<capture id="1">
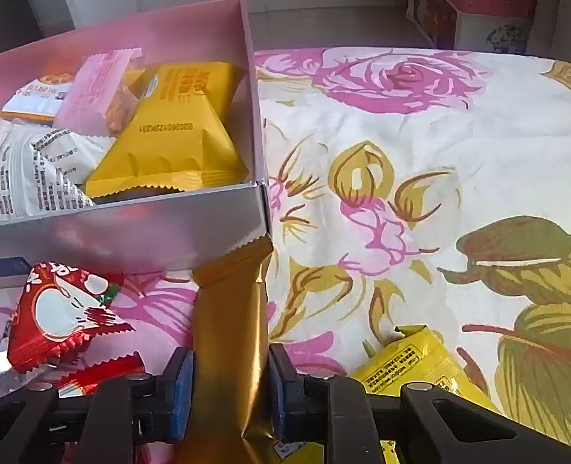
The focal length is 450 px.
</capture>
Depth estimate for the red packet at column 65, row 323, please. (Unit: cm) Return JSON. {"value_cm": 13.9}
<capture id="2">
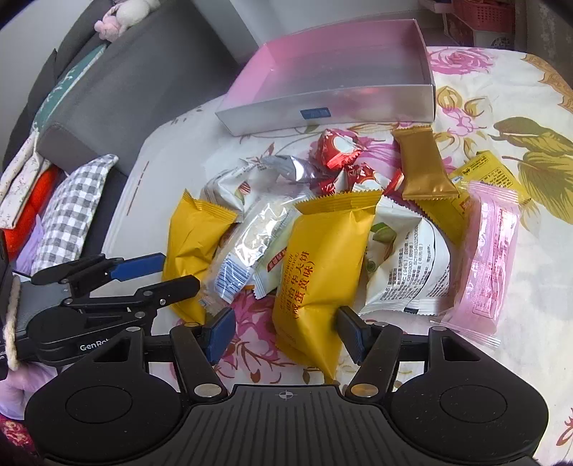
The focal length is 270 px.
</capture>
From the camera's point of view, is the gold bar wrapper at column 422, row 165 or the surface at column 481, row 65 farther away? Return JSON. {"value": "surface at column 481, row 65"}
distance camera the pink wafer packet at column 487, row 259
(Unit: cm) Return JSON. {"value_cm": 12.6}
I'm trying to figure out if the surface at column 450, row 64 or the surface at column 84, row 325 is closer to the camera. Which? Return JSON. {"value": "surface at column 84, row 325"}
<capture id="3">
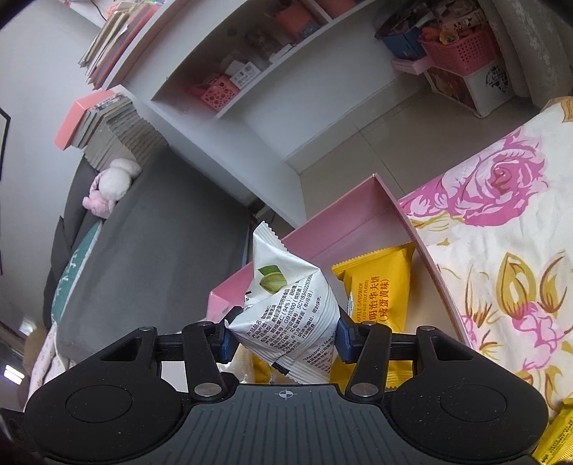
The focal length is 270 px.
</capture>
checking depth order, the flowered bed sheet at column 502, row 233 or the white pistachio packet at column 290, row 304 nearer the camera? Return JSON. {"value": "white pistachio packet"}
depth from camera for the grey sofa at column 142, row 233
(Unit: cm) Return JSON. {"value_cm": 64.3}
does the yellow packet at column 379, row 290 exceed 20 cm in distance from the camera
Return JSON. {"value": false}
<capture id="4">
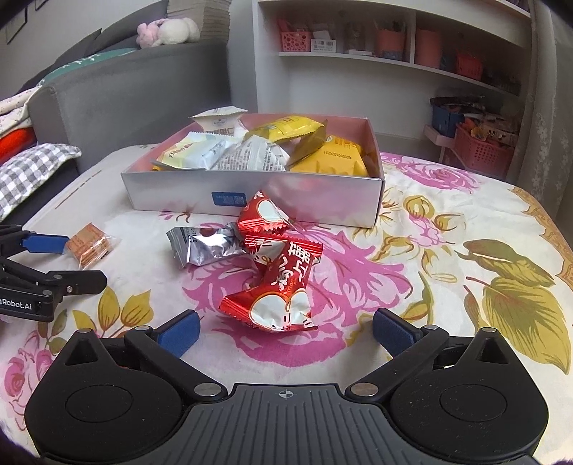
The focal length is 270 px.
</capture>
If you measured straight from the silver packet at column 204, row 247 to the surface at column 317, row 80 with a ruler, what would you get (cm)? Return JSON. {"value_cm": 107.7}
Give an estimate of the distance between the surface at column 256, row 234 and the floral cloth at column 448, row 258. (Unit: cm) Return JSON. {"value_cm": 15.1}
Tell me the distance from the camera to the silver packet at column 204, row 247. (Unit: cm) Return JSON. {"value_cm": 18.3}
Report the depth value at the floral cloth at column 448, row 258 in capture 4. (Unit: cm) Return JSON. {"value_cm": 18.7}
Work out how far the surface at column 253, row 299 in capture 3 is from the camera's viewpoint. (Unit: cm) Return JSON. {"value_cm": 12.7}
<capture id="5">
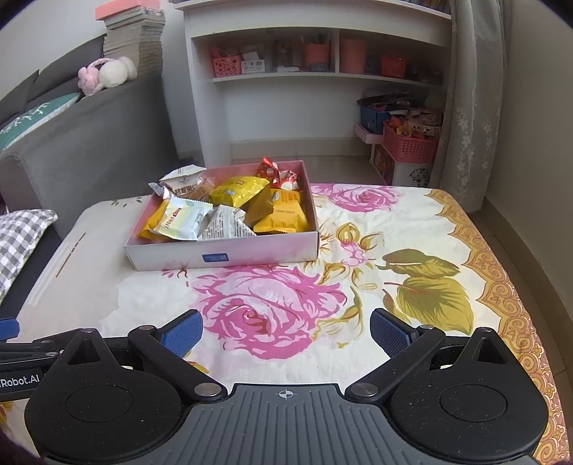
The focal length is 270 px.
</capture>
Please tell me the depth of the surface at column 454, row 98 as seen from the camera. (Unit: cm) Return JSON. {"value_cm": 60.5}
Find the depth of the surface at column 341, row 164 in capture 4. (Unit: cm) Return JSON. {"value_cm": 22.4}
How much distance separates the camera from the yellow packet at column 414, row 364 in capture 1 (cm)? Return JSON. {"value_cm": 14.4}
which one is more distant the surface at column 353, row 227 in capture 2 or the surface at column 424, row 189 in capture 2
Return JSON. {"value": "surface at column 424, row 189 in capture 2"}
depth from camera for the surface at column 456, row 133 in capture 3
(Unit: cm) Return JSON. {"value_cm": 63.4}
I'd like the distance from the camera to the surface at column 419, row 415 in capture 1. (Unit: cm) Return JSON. {"value_cm": 7.7}
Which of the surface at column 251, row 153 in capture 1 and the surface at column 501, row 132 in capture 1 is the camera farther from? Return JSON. {"value": "surface at column 501, row 132 in capture 1"}
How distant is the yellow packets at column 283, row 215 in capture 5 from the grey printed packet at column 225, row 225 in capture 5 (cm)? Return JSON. {"value_cm": 7.2}
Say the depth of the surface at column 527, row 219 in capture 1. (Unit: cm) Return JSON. {"value_cm": 20.5}
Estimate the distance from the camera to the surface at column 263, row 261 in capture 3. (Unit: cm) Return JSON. {"value_cm": 13.1}
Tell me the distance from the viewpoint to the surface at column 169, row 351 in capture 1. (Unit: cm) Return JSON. {"value_cm": 16.9}
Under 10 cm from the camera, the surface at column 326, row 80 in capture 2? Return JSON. {"value": false}
